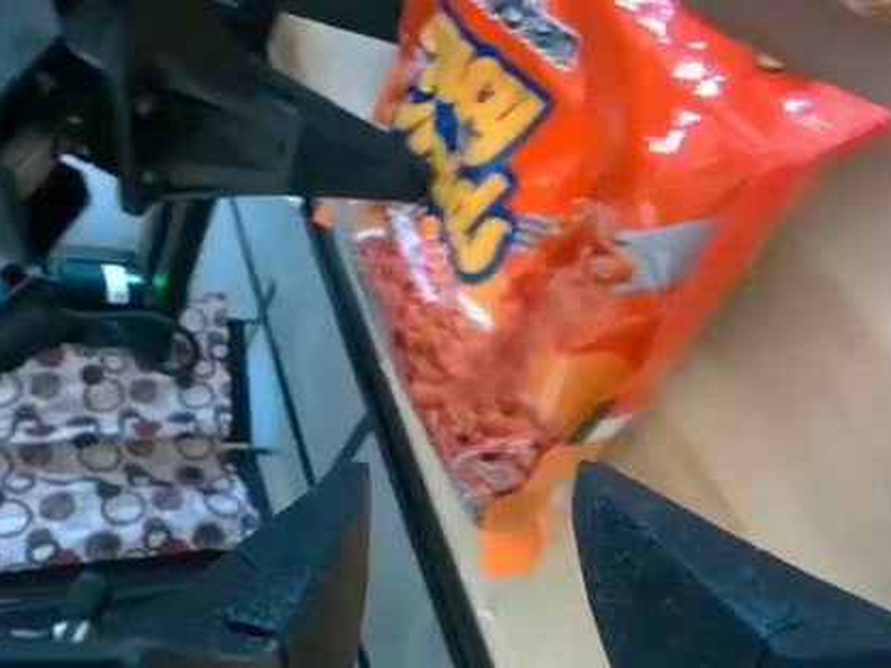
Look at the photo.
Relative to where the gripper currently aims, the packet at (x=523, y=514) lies 1.6 centimetres to the right and 4.1 centimetres down.
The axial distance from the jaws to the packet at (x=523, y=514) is 6.4 centimetres.
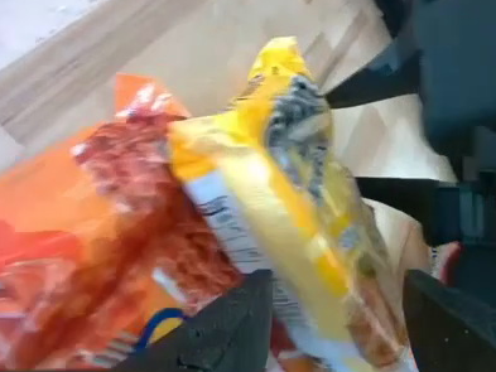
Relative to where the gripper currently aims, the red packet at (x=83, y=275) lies 6.6 centimetres to the left and 0.6 centimetres up.
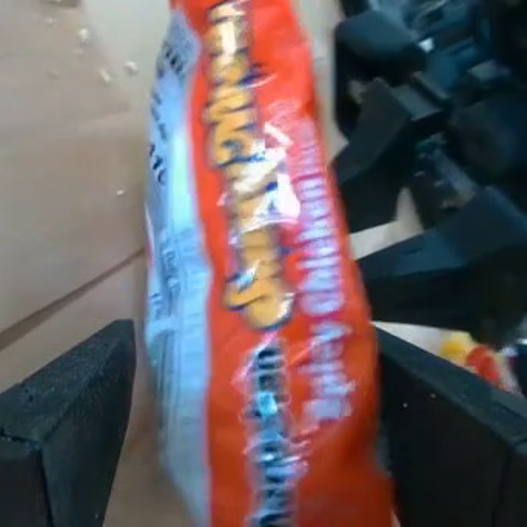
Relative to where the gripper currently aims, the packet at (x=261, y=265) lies 0.1 centimetres to the right and 2.4 centimetres up.
